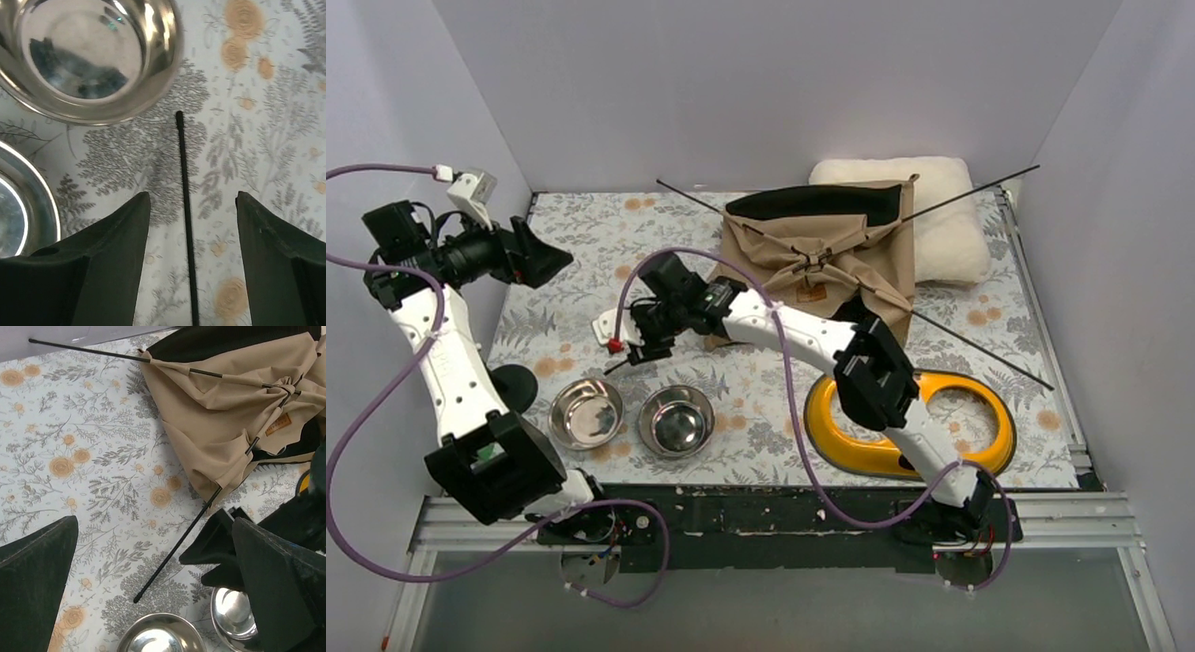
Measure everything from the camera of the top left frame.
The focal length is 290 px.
[request] Approach-axis distance from fingertips to the tent rod at 186,202, please. (in centimetres)
[reply] 6.0 centimetres
[request] How much do the fingers need to go left or right to get in line with the tent rod at 186,202? (in centimetres)
[reply] 0.8 centimetres left
